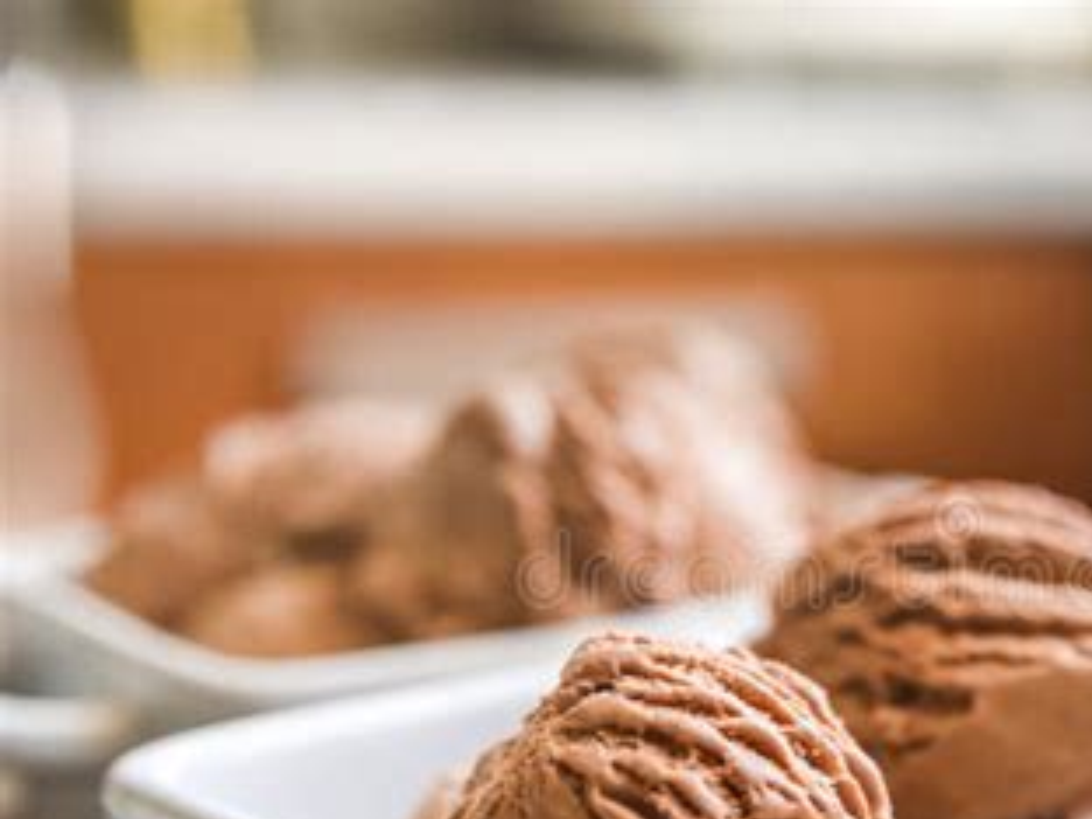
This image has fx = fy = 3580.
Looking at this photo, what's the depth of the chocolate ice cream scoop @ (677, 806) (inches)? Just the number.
15.6

